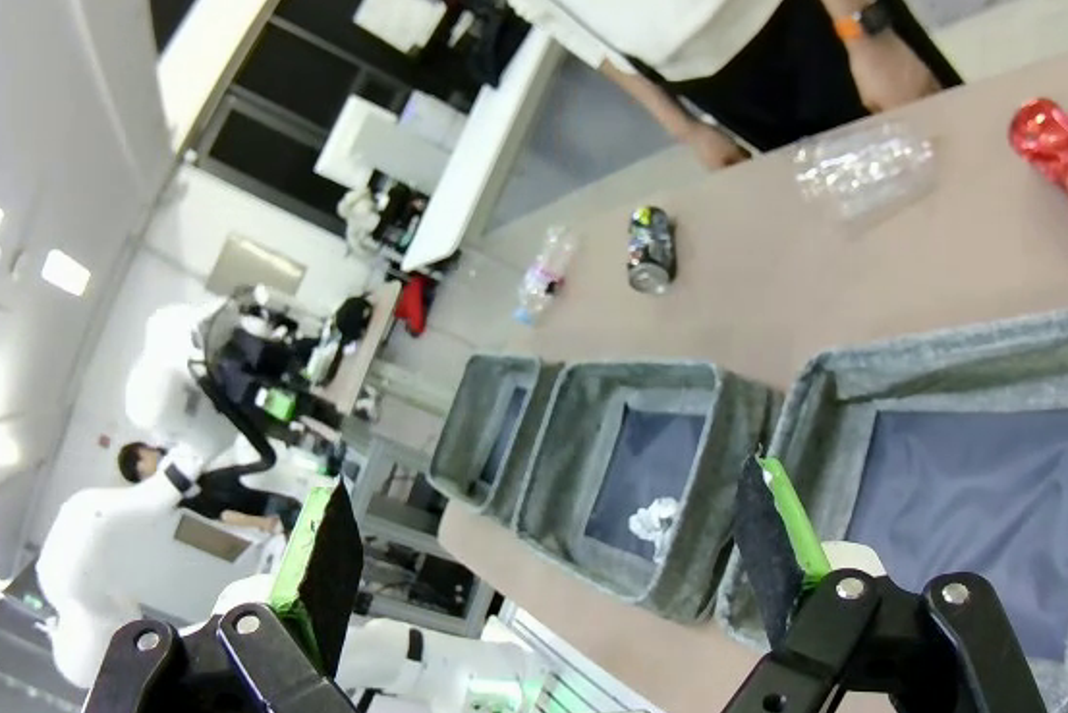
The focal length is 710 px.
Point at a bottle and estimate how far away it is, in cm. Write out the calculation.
Pixel: (547, 275)
Edges: (521, 322), (568, 231)
Size in the image = sqrt((568 - 521)**2 + (322 - 231)**2) = 102 px
Physical size ~ 17.0 cm
Distance from the camera = focal length * physical size / size in the image = 710 * 17.0 / 102 = 118.3 cm
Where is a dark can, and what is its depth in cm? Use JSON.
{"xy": [653, 256], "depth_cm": 85.7}
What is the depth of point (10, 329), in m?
3.313
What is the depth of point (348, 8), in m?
5.331
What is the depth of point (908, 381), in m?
0.444
